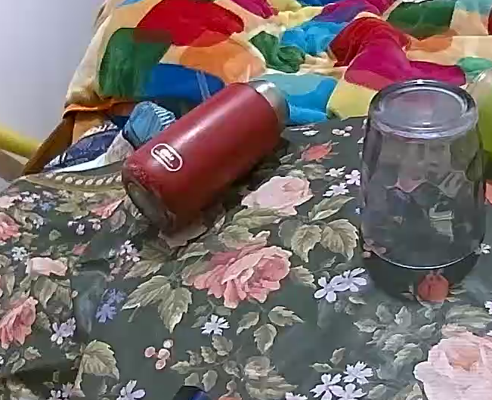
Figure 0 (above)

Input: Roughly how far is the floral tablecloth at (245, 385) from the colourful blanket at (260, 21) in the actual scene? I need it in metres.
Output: around 0.700 m
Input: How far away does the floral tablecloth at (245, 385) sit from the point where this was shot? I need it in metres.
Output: around 0.215 m
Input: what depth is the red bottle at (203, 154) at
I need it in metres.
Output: around 0.300 m
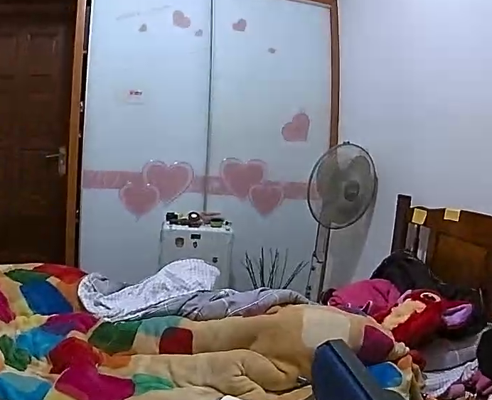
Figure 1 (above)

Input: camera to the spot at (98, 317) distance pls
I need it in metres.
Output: around 1.087 m
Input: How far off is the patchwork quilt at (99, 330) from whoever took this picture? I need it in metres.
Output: around 1.019 m
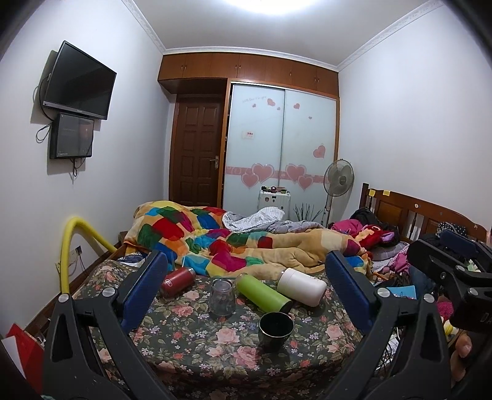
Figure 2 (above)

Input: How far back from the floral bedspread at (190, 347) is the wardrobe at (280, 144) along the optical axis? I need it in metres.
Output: around 2.019 m
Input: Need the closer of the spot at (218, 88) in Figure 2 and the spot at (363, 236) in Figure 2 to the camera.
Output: the spot at (363, 236) in Figure 2
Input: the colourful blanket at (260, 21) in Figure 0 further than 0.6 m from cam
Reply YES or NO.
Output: YES
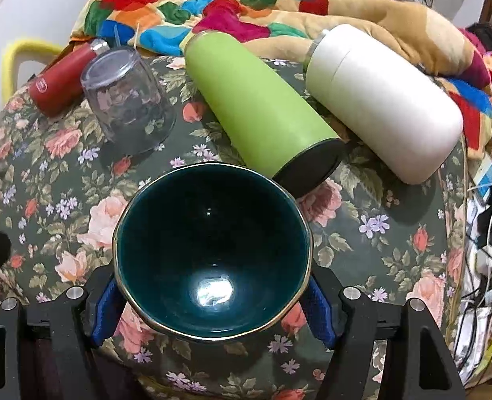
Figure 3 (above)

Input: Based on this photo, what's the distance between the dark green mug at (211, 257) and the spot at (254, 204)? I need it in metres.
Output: around 0.039 m
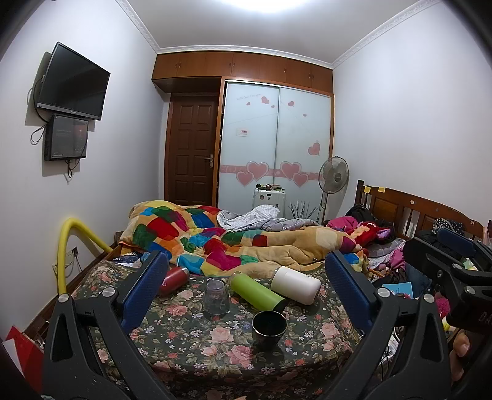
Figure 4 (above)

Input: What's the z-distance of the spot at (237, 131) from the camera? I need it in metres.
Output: around 2.283 m
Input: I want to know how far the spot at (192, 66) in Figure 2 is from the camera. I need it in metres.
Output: around 2.028 m
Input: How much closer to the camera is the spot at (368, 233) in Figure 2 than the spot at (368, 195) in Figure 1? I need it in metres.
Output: 1.093 m
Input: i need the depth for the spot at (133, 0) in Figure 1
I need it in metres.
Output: around 2.250 m
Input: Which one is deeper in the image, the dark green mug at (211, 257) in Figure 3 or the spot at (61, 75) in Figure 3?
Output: the spot at (61, 75) in Figure 3
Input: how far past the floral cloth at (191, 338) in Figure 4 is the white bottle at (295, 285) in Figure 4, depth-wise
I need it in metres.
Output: around 0.131 m
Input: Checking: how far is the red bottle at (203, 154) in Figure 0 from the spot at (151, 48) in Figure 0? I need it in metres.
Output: around 0.464 m
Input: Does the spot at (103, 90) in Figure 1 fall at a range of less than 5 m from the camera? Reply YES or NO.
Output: YES
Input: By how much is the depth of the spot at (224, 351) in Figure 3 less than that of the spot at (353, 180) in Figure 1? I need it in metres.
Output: 1.979 m
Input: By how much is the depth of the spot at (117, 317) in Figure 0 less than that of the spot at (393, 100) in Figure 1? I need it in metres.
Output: 1.800 m
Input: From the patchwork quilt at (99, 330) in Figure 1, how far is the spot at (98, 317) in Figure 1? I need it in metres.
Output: around 0.074 m
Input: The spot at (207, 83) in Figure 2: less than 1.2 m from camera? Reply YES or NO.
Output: NO
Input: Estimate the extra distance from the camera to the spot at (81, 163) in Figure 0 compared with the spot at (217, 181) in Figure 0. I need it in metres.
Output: around 0.397 m
